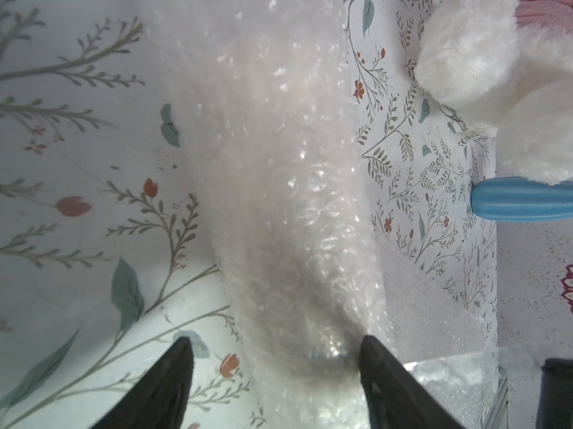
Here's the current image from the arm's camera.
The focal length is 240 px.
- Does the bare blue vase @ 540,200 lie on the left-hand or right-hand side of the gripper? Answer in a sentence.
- Relative to the gripper, the bare blue vase @ 540,200 is on the right.
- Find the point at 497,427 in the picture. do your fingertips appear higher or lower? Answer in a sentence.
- In the picture, the fingertips appear higher than the point at 497,427.
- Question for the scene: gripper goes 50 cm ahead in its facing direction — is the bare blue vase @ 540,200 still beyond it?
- no
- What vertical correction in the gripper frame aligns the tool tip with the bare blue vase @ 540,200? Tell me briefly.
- Shift 3.6 cm down.
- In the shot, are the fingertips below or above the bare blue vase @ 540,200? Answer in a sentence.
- In the shot, the fingertips are below the bare blue vase @ 540,200.
